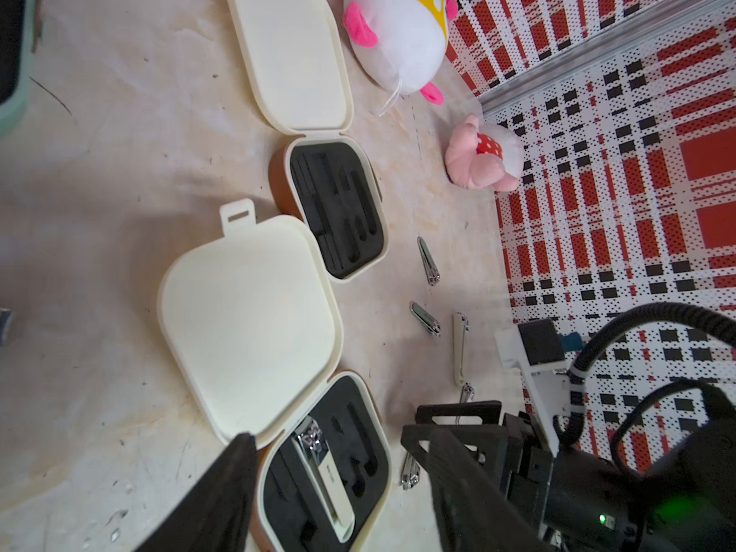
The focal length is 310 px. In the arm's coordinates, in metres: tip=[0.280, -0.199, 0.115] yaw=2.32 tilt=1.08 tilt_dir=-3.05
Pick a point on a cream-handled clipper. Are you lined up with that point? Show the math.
Cream-handled clipper: pixel (325, 478)
Where the gripper would land, going straight down: (211, 423)
Error right in the picture ≈ 0.081 m
Error up in the picture ≈ -0.039 m
Picture right, in the arm's axes = (cos(yaw), sin(yaw)) = (cos(2.32), sin(2.32)) = (-0.681, 0.732)
Picture up, in the arm's axes = (-sin(yaw), cos(yaw)) = (-0.732, -0.681)
Move = error right × picture right + error up × picture up = 0.081 × (-0.681, 0.732) + (-0.039) × (-0.732, -0.681) = (-0.027, 0.086) m
New position = tip + move = (0.280, -0.199) + (-0.027, 0.086) = (0.253, -0.113) m
Distance to move = √((-0.027)² + 0.086²) = 0.090 m
Lined up (within 0.02 m)? 0.090 ≥ 0.02, so no
